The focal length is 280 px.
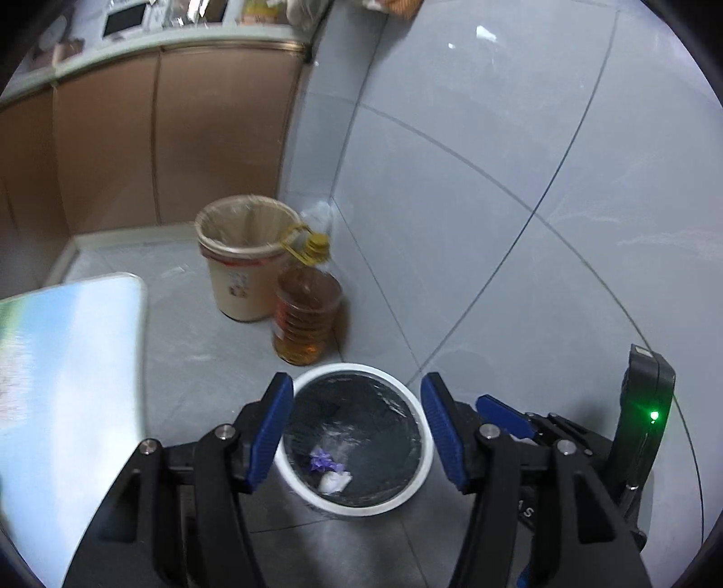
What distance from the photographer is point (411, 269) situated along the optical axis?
0.449m

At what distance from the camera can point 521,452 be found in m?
0.063

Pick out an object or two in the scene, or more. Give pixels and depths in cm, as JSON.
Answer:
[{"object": "beige bin", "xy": [240, 276], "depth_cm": 60.6}]

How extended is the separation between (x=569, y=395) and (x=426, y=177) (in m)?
0.353

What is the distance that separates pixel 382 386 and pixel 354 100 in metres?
0.680

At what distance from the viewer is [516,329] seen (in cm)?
26.6

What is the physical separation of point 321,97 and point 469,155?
1.557ft

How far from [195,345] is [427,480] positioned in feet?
2.122

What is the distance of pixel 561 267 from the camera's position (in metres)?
0.211

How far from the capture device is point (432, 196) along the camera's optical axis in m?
0.381

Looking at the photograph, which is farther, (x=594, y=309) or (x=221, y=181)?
(x=221, y=181)

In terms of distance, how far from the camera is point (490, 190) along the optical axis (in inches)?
11.12

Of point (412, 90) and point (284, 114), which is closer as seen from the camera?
point (412, 90)

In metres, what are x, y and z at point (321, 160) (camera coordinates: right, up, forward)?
(-0.102, 0.399, 0.693)

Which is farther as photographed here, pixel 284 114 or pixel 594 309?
pixel 284 114

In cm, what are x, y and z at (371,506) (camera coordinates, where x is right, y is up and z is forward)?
(1.7, -26.9, 29.9)

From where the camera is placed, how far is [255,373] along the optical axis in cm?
65.9

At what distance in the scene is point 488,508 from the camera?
45mm
